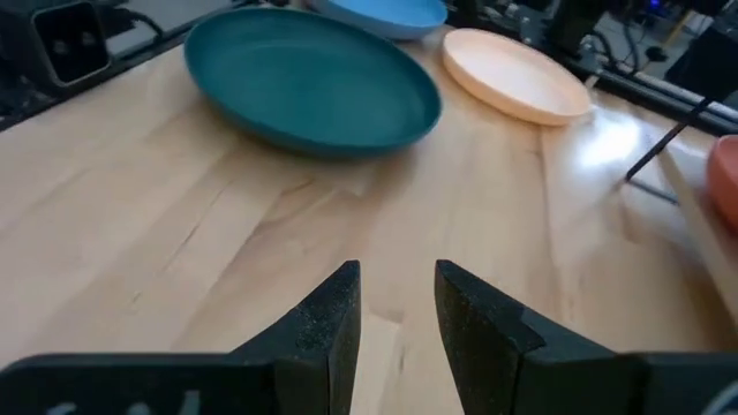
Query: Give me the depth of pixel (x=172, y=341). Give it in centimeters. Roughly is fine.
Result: 16 centimeters.
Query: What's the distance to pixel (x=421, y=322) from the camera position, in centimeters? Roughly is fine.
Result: 20 centimeters.
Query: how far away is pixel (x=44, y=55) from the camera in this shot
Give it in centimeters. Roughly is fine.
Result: 21 centimeters.
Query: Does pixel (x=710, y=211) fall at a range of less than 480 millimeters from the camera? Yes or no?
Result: Yes.
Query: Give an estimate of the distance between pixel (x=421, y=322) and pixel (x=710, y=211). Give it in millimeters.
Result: 237 millimeters.
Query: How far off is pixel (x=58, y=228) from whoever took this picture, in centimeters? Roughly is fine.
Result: 17 centimeters.
